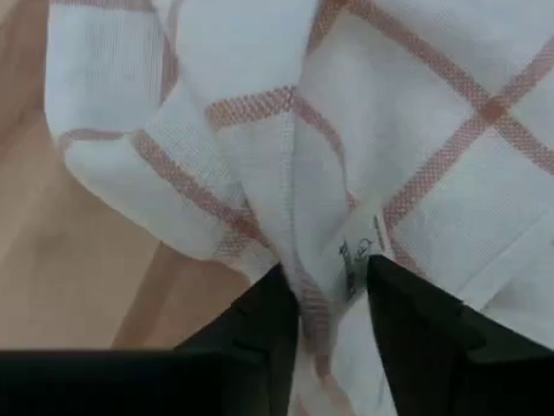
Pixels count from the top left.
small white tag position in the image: (354, 264)
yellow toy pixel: can't see any yellow toy
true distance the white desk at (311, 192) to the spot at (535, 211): white desk not visible
